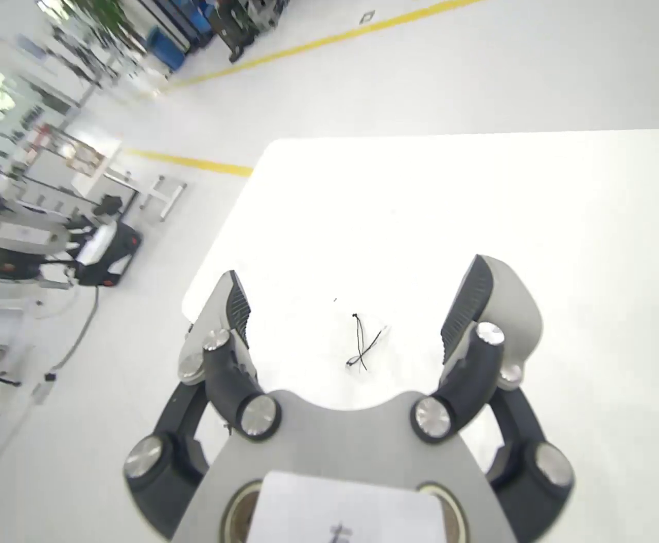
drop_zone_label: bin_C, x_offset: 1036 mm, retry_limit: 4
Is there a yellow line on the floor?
Yes, there is.

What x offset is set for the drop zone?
The drop zone x offset is 1036 mm.

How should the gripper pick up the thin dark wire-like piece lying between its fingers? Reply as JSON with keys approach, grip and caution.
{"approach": "come straight down over the middle of the strands", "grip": "close slowly with light force", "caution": "it's thin and lies flat, so check it hasn't slipped out before lifting"}

Please estimate how far the white table at (463, 196) lies from pixel (256, 143). Use feet.
7.4 ft

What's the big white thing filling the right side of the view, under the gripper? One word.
Table

Depth to pixel (142, 283), please. Use feet.
7.1 ft

For pixel (256, 143) and the white table at (463, 196), which is farther from the camera?
Pixel (256, 143)

is pixel (418, 234) more distant from the lens than pixel (168, 51)
No

